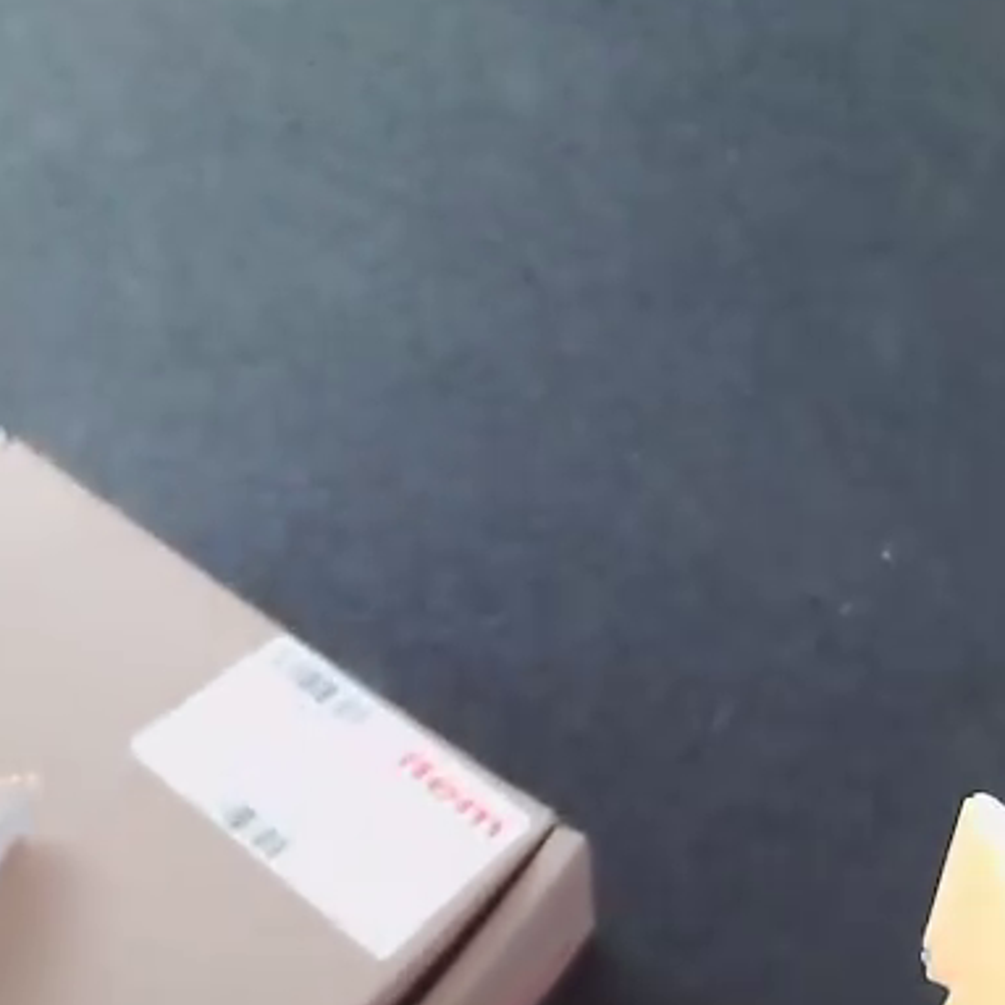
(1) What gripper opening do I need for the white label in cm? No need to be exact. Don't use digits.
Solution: four centimetres
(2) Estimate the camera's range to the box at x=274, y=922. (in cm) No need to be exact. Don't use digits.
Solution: twenty-eight centimetres
